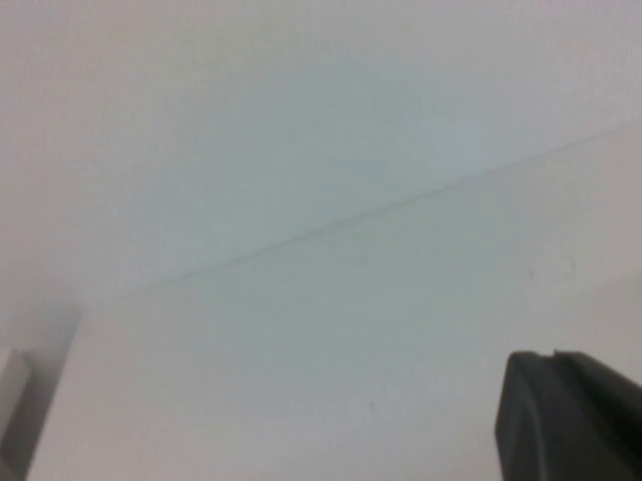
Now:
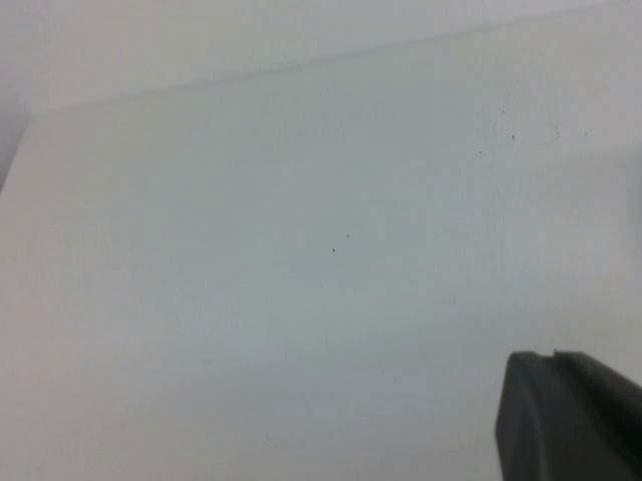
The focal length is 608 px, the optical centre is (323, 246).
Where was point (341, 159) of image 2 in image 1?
[380, 315]
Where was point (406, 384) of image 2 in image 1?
out of view
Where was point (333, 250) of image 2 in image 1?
[385, 412]
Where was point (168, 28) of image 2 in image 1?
[208, 215]
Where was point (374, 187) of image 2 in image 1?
[415, 341]
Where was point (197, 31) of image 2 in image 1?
[234, 213]
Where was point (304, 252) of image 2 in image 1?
[357, 417]
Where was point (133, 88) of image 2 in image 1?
[182, 270]
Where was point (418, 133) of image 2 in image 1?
[449, 280]
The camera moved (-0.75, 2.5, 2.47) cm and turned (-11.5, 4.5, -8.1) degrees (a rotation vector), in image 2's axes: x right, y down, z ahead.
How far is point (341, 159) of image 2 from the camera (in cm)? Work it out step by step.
Same point in image 1: (380, 315)
Lens distortion: small
Corrected for the turn = (380, 315) rotated by (11.5, -4.5, 8.1) degrees = (330, 197)
Parallax in y = 197 - 159 = 38 px
Pixels from centre = 197 - 246 = -49 px
Depth = (focal length · move down - pixels from centre · move ahead) / parallax = (608 · 2.5 - (-49) · 2.47) / 38 = (1520 - (-121.03)) / 38 = 1641.03 / 38 = 43.2 cm
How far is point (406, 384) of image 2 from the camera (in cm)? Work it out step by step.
Same point in image 1: out of view, so can't triangulate
Estimated depth ≈ 28.1 cm
